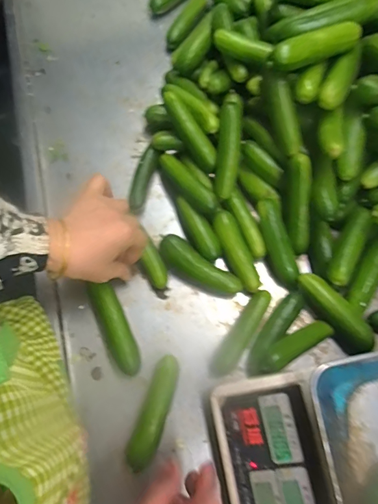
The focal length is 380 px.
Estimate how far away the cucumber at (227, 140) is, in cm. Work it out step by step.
Endpoints: (233, 93), (225, 199)
Physical span ≈ 14.5 cm
Span in pixels = √((233 - 225)² + (199 - 93)²) = 106 px
Distance = focal length · physical span / span in pixels = 380 · 14.5 / 106 = 52.0 cm
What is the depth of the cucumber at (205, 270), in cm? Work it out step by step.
Endpoints: (160, 242), (234, 295)
Physical span ≈ 11.9 cm
Span in pixels = √((234 - 160)² + (295 - 242)²) = 91 px
Distance = focal length · physical span / span in pixels = 380 · 11.9 / 91 = 49.7 cm
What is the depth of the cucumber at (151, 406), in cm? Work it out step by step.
Endpoints: (174, 357), (133, 471)
Physical span ≈ 14.3 cm
Span in pixels = √((174 - 133)² + (471 - 357)²) = 121 px
Distance = focal length · physical span / span in pixels = 380 · 14.3 / 121 = 44.9 cm
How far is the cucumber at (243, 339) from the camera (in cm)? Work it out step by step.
Endpoints: (266, 291), (215, 376)
Physical span ≈ 12.5 cm
Span in pixels = √((266 - 215)² + (376 - 291)²) = 99 px
Distance = focal length · physical span / span in pixels = 380 · 12.5 / 99 = 48.0 cm
